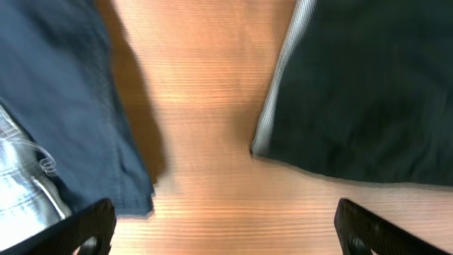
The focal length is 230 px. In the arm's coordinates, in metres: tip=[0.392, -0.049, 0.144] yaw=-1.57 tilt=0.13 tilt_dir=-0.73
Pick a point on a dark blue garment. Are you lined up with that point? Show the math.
Dark blue garment: pixel (59, 96)
Spot straight below the gripper: (213, 108)
Error right in the image ≈ -0.115 m
Error up in the image ≈ 0.026 m
Image right, in the arm's axes = (cos(yaw), sin(yaw)) = (cos(-1.57), sin(-1.57)) = (0.001, -1.000)
Image up, in the arm's axes = (-sin(yaw), cos(yaw)) = (1.000, 0.001)
Move = error right · image right + error up · image up = -0.115 · (0.001, -1.000) + 0.026 · (1.000, 0.001) = (0.026, 0.115) m
New position = tip + move = (0.392, -0.049) + (0.026, 0.115) = (0.418, 0.066) m
Length of the move = √(0.026² + 0.115²) = 0.118 m
Lined up (within 0.02 m)? 0.118 ≥ 0.02, so no
